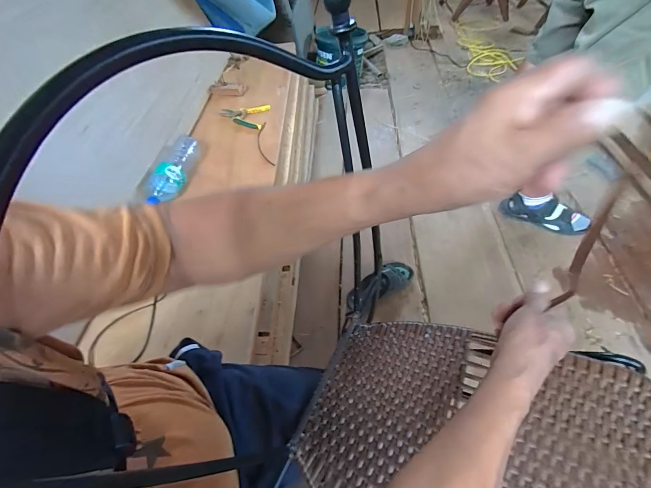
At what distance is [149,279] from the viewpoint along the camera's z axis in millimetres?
269

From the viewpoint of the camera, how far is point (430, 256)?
1.172m

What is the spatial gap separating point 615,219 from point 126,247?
1.517m

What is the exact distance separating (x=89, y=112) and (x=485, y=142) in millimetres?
939

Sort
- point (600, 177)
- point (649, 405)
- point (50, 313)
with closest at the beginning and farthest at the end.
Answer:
1. point (50, 313)
2. point (649, 405)
3. point (600, 177)

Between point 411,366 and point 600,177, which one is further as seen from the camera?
point 600,177

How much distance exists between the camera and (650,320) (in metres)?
0.925

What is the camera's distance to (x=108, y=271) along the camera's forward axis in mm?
239

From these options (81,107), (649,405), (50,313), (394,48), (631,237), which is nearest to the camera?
(50,313)

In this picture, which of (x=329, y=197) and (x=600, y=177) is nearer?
(x=329, y=197)

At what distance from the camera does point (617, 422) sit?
0.389 metres

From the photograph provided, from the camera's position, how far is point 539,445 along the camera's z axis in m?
0.387

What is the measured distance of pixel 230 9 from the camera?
4.771 ft

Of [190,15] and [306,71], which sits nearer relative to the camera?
[306,71]

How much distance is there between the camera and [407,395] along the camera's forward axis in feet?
1.456

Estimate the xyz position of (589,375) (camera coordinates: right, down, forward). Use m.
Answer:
(0.343, 0.171, 0.420)

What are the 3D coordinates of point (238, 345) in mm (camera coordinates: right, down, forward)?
(-184, 214, 680)

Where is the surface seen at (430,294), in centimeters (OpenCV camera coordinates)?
(35.8, 17.1, 109.8)

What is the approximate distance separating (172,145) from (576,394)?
1.112 metres

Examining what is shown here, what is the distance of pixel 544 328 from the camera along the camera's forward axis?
1.054ft

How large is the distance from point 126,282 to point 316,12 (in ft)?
9.031

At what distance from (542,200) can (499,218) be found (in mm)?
154

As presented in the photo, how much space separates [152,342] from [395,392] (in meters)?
0.516
